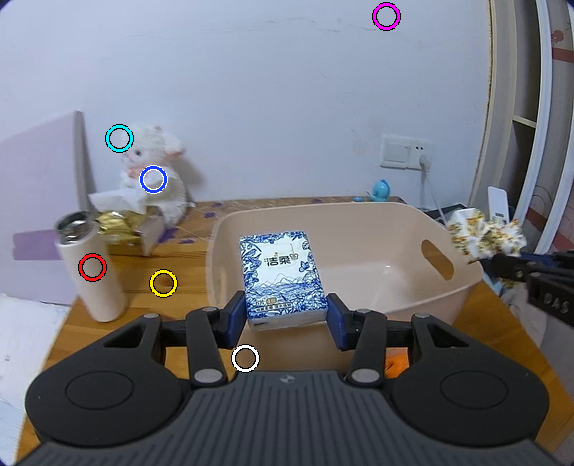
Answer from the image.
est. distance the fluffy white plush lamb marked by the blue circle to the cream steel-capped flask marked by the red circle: 10.6 in
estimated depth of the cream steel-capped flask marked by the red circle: 10.7 in
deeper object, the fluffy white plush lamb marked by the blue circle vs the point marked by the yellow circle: The fluffy white plush lamb marked by the blue circle
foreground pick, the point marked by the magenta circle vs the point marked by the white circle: The point marked by the white circle
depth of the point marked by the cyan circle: 21.6 in
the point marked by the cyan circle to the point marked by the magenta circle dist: 29.6 in
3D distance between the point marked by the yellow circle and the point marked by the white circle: 9.8 in
